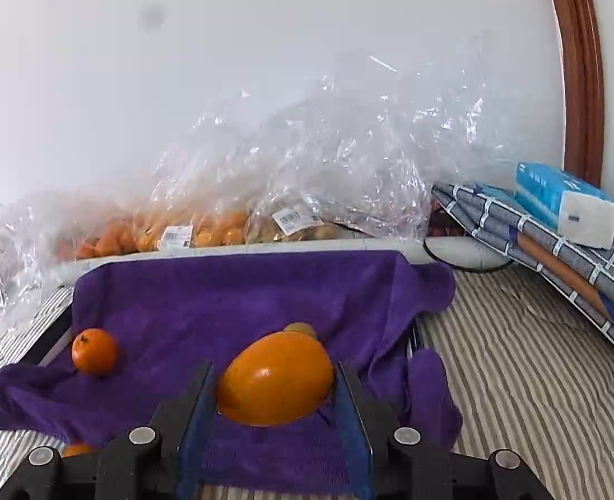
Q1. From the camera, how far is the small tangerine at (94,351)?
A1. Around 0.231 m.

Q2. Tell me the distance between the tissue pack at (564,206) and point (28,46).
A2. Around 0.822 m.

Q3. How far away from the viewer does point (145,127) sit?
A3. Around 0.464 m.

